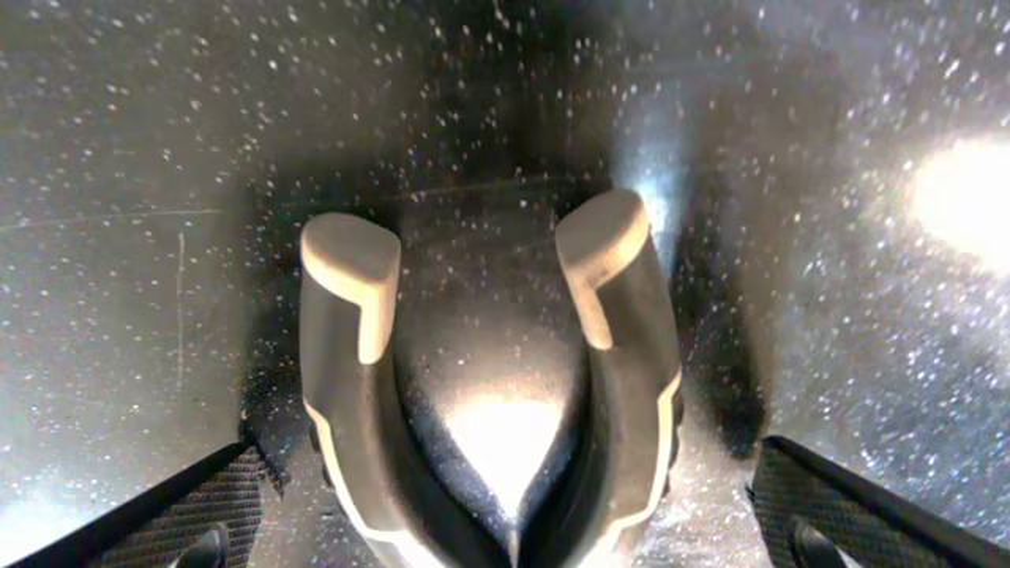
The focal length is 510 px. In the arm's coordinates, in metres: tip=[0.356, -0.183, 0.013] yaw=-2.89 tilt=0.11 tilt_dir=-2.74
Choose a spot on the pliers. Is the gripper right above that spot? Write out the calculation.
Pliers: at (624, 395)
Where the gripper would land: (495, 470)
Gap right in the image ≈ 0.019 m
Gap up in the image ≈ 0.028 m
Image right, in the arm's axes = (cos(yaw), sin(yaw)) = (cos(-2.89), sin(-2.89)) = (-0.969, -0.249)
Image up, in the arm's axes = (-sin(yaw), cos(yaw)) = (0.249, -0.969)
Move = gap right × image right + gap up × image up = 0.019 × (-0.969, -0.249) + 0.028 × (0.249, -0.969) = (-0.011, -0.032) m
Goal = tip + move = (0.356, -0.183) + (-0.011, -0.032) = (0.345, -0.215) m
Distance to move = √((-0.011)² + (-0.032)²) = 0.034 m
Lined up (within 0.02 m)? 0.034 ≥ 0.02, so no
